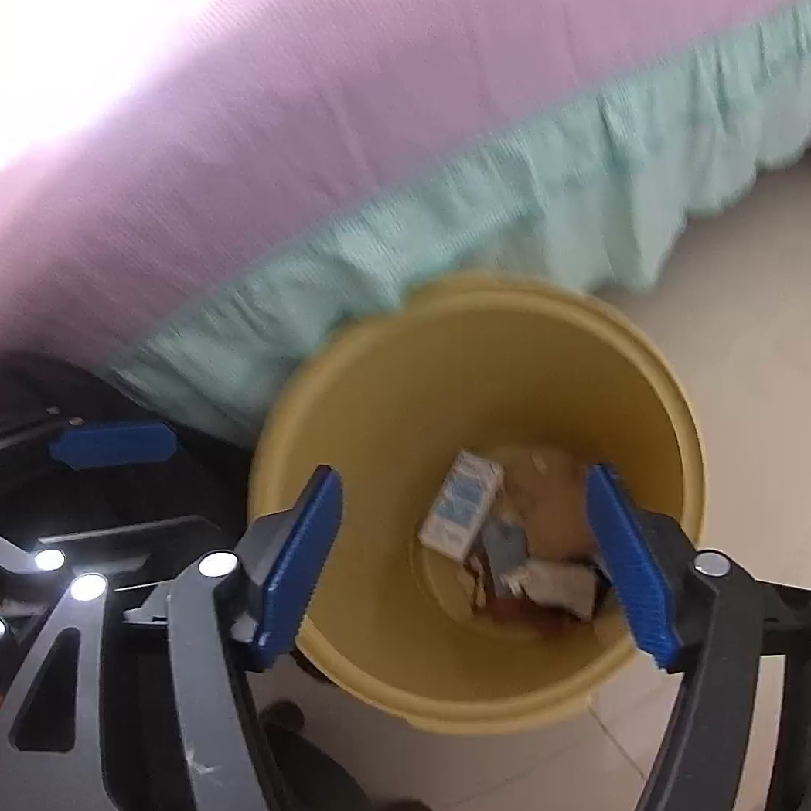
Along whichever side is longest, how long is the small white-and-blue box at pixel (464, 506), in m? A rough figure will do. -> 0.11 m
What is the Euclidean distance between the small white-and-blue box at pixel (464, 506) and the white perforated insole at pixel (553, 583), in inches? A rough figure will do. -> 5 in
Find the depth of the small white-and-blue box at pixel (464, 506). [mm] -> 483 mm
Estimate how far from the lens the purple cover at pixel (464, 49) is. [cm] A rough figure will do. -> 23 cm
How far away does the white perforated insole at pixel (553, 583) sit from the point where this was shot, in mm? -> 404 mm
